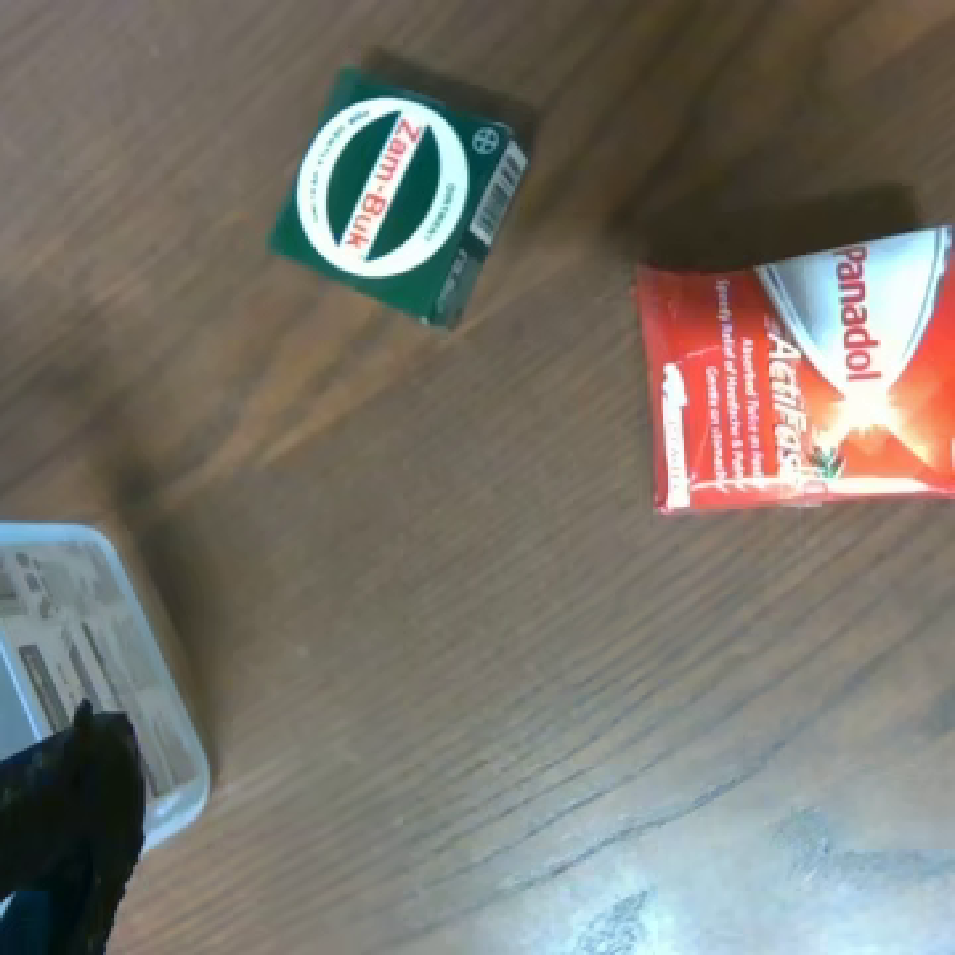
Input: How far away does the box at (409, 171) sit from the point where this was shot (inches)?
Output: Roughly 10.2 inches
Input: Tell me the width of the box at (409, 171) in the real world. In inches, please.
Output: Roughly 2.5 inches
